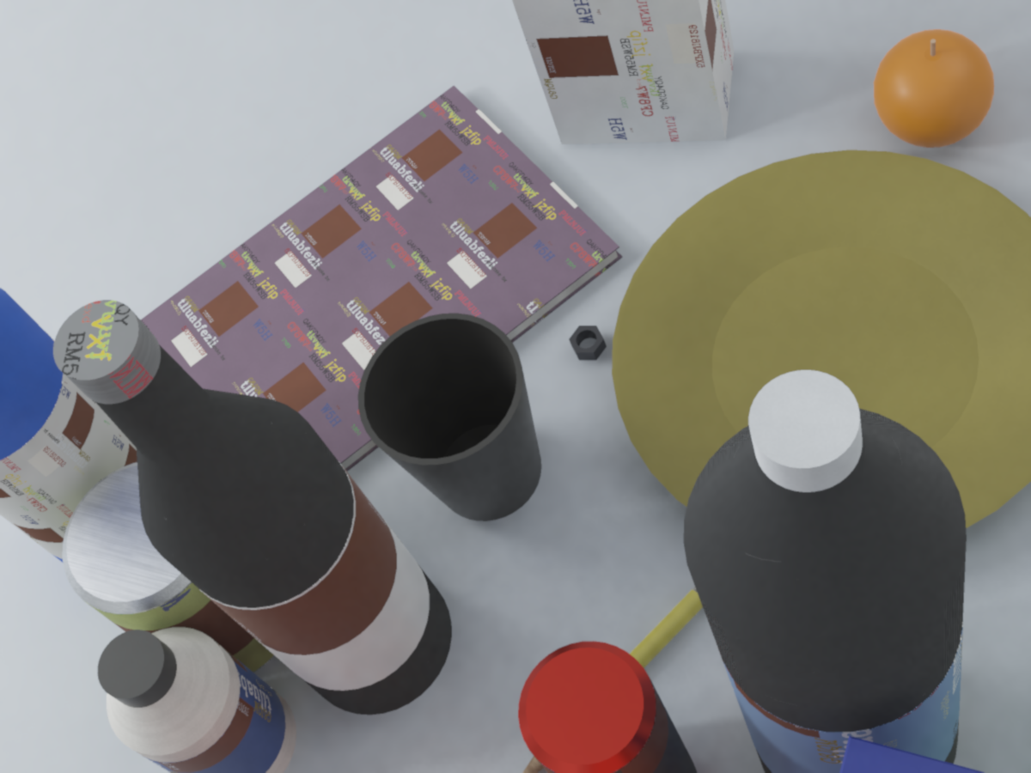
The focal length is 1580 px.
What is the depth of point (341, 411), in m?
0.82
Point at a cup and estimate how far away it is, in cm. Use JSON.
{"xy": [453, 410], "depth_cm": 79.4}
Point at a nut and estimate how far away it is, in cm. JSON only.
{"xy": [583, 335], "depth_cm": 82.0}
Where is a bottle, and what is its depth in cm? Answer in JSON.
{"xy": [193, 704], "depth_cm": 67.3}
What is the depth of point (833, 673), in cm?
48.8
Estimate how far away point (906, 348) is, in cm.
77.5
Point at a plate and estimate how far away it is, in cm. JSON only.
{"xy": [842, 303], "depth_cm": 79.4}
